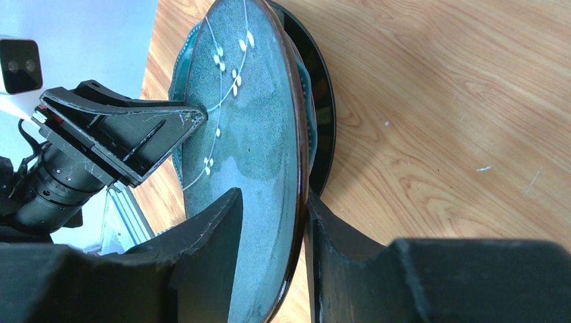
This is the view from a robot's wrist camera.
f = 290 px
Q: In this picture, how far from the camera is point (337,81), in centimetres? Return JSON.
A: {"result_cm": 22.4}
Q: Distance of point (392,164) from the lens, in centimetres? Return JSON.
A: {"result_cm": 20.3}
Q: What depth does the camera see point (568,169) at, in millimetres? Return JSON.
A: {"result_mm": 143}
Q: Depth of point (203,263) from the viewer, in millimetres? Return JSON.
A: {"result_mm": 81}
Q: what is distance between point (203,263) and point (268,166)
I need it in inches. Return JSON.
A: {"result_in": 3.5}
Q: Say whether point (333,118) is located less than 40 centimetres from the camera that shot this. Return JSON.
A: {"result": true}
